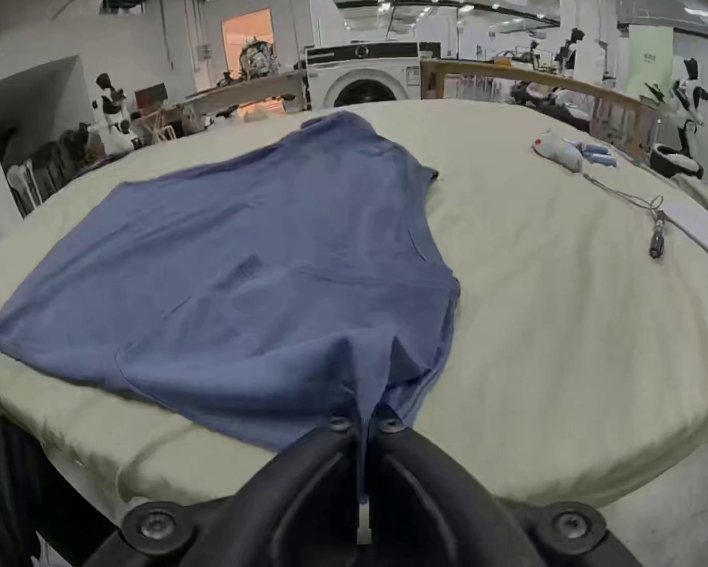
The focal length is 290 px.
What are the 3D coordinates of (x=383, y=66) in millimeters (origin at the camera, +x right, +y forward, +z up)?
(143, 1211, 1092)

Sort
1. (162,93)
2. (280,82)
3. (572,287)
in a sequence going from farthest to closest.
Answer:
(162,93), (280,82), (572,287)

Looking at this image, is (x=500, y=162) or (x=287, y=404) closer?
(x=287, y=404)

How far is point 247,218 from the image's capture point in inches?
12.25

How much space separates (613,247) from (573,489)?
0.231 meters

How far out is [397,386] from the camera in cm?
14.7

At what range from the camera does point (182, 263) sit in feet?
0.871

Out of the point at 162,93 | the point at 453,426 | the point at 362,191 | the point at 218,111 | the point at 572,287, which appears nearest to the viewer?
the point at 453,426

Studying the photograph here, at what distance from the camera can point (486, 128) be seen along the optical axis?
54.9 cm

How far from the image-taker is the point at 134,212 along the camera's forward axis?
0.391m

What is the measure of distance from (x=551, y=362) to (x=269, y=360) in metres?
0.157

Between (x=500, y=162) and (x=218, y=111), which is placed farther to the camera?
(x=218, y=111)

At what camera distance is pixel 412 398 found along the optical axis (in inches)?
5.55

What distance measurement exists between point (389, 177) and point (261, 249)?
7.21 inches

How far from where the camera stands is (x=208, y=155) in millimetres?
578

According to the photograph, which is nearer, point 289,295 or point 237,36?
point 289,295

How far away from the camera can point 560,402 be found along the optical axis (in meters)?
0.123

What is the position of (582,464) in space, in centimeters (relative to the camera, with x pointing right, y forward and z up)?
(11.1, 9.6, -9.0)

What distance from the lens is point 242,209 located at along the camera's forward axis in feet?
1.089

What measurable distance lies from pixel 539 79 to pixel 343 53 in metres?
1.078

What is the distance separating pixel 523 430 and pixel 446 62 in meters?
1.680

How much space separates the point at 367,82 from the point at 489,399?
1.607 m

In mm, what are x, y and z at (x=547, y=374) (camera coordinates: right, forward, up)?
(109, 137, -52)
